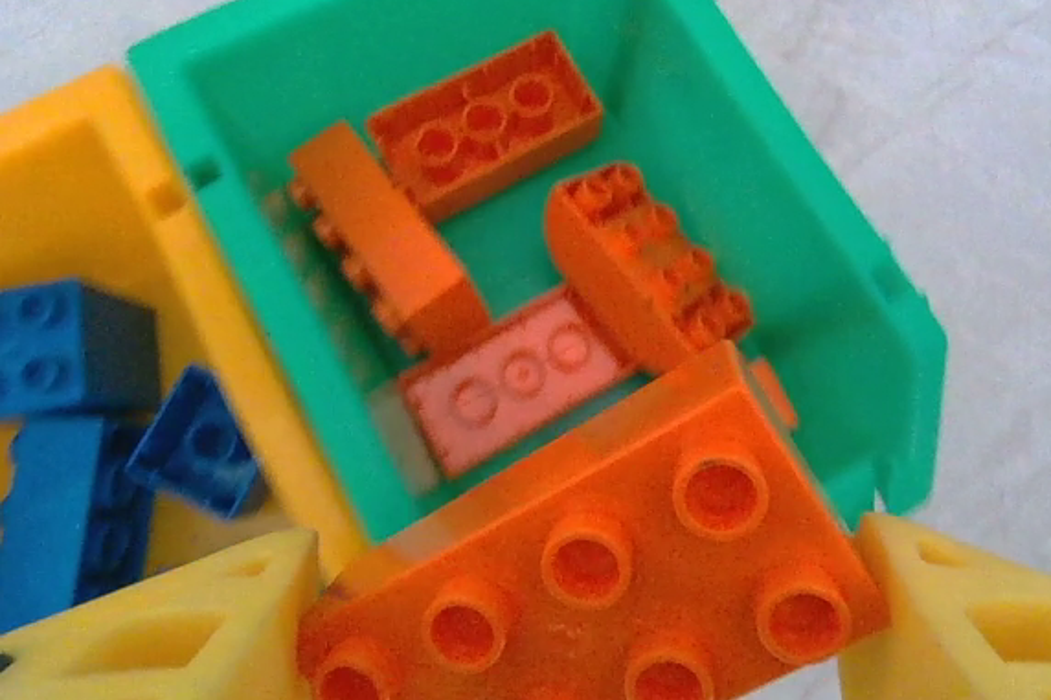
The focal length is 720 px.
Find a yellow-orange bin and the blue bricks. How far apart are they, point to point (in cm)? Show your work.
Yellow-orange bin: at (83, 168), depth: about 16.1 cm
Blue bricks: at (74, 379), depth: about 17.5 cm
Offset across the image: about 5.1 cm
Depth offset = 17.5 - 16.1 = 1.4 cm
Total distance = sqrt(offset across the image^2 + depth offset^2) = sqrt(5.1^2 + 1.4^2) = 5.3 cm
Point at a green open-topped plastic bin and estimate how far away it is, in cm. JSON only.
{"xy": [781, 195], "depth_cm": 16.1}
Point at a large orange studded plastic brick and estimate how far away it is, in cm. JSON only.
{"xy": [607, 581], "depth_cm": 7.5}
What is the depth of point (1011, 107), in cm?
24.8
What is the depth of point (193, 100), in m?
0.151
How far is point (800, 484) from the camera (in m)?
0.074
